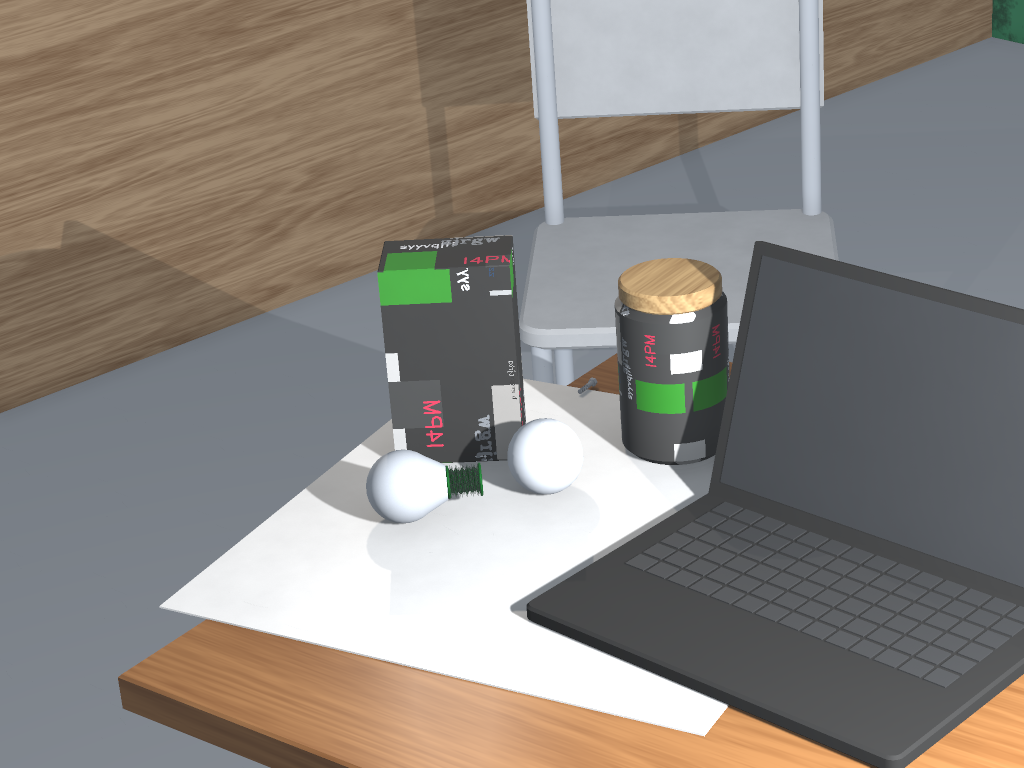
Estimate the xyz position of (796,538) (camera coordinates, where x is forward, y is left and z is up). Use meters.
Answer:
(1.681, -0.199, -0.108)

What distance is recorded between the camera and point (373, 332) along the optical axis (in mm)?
4391

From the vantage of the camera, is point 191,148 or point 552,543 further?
point 191,148

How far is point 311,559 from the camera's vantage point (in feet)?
5.663

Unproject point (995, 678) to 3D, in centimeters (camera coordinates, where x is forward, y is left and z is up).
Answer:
(150.3, -30.3, -18.4)

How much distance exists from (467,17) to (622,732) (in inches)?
128.70

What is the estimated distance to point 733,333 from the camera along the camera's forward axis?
3.191 m

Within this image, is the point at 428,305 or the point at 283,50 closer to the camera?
the point at 428,305

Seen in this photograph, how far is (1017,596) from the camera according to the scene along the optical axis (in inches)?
62.49

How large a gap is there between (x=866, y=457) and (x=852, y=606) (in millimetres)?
121

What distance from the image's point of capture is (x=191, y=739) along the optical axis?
10.522 ft

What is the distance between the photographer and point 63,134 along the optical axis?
4108mm

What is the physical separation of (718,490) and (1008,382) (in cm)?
25.4

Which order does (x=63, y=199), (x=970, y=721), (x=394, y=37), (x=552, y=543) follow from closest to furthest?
(x=970, y=721), (x=552, y=543), (x=63, y=199), (x=394, y=37)

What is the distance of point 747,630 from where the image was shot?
1575mm

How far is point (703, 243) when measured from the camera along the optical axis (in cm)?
345.3

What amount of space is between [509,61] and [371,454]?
2.948 m
